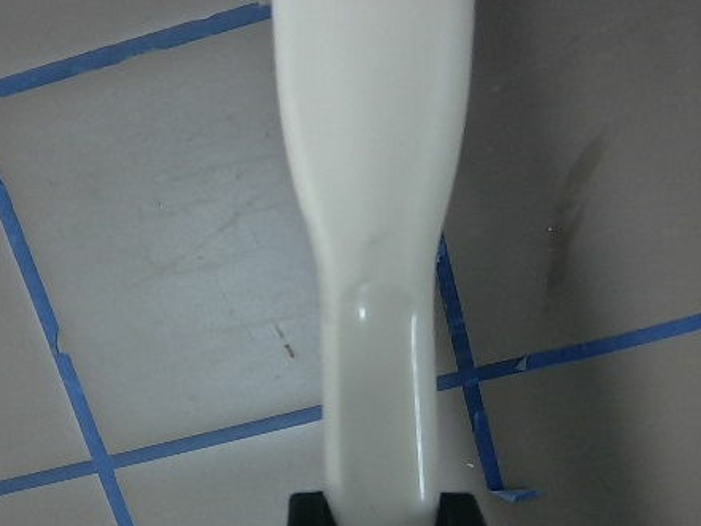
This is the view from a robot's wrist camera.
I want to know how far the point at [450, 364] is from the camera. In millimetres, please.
453
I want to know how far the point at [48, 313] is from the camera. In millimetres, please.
443
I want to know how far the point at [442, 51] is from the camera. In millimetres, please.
142
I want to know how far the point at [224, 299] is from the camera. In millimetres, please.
442
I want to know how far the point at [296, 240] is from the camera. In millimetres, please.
434
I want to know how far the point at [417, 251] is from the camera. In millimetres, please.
146
